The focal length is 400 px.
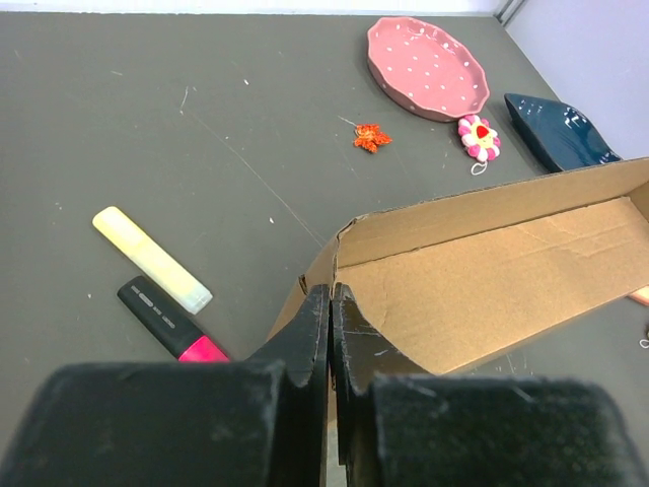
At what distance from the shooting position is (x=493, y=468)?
1.13 inches

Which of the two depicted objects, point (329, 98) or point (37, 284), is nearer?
point (37, 284)

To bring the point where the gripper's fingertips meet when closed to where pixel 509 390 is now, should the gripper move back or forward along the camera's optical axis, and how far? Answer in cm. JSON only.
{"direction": "back", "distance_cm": 11.7}

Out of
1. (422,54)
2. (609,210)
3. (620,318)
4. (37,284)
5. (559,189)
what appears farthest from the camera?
(422,54)

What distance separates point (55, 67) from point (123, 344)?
291 mm

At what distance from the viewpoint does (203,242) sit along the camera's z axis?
0.359m

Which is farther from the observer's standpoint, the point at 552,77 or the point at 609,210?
the point at 552,77

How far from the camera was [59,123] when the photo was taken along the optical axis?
0.365m

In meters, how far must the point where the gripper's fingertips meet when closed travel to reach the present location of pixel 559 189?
0.148

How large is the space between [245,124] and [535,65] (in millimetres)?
628

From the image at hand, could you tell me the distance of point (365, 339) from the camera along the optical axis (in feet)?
0.303

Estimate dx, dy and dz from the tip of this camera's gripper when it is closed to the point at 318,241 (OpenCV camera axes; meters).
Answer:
(-0.012, -0.022, 0.250)

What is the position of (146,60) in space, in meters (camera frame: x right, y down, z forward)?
(-0.201, -0.202, 0.431)

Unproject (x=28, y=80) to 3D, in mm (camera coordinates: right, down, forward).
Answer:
(-287, -156, 374)

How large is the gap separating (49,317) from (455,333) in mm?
290

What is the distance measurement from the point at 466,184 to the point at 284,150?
0.238m

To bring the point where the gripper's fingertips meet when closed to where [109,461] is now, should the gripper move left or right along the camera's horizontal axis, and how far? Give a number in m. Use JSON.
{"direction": "left", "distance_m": 0.018}

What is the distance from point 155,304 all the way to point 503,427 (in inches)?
12.53

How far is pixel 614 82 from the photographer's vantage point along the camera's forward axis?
2.152 feet

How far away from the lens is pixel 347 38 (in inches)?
22.24

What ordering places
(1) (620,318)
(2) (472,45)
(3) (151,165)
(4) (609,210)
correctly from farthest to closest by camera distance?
(2) (472,45) → (1) (620,318) → (3) (151,165) → (4) (609,210)

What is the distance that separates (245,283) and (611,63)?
707mm

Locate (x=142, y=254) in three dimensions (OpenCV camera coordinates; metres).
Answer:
(-0.153, 0.008, 0.324)

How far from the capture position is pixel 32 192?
330mm

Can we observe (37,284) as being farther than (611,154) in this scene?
No

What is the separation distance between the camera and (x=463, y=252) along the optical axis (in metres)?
0.216

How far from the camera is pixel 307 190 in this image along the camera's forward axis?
42.3cm
